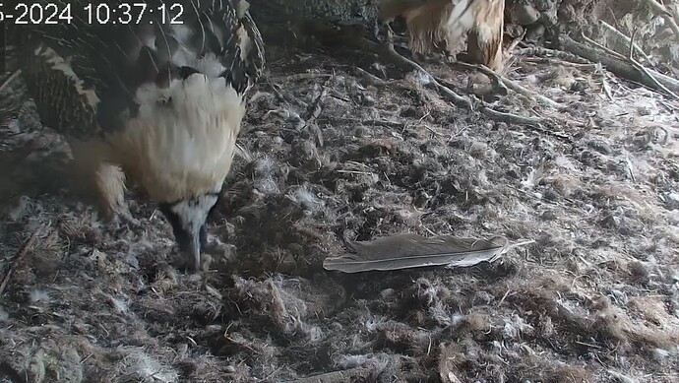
**Question:** which is nearer, the thin stick @ (x=513, y=85) or the large gray feather @ (x=417, y=253)
Tell me briefly.
**Answer:** Looks like the large gray feather.

**Question:** How broad is the large gray feather @ (x=417, y=253)? I need it in m. Tell me briefly.
**Answer:** 0.05 m

**Question:** i wonder if the thin stick @ (x=513, y=85) is wider than 0.031 m
**Answer:** no

